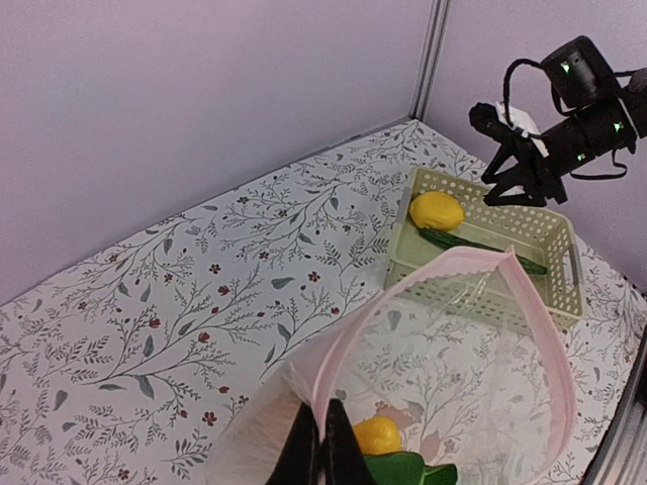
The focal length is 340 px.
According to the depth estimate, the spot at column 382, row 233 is 54 centimetres from the camera.
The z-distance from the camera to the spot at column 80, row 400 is 33 centimetres.
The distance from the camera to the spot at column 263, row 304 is 45 centimetres.
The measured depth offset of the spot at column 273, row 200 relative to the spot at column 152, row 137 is 13 centimetres.
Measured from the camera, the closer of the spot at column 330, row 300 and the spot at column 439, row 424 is the spot at column 439, row 424.
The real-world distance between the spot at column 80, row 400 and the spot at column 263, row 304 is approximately 28 centimetres.
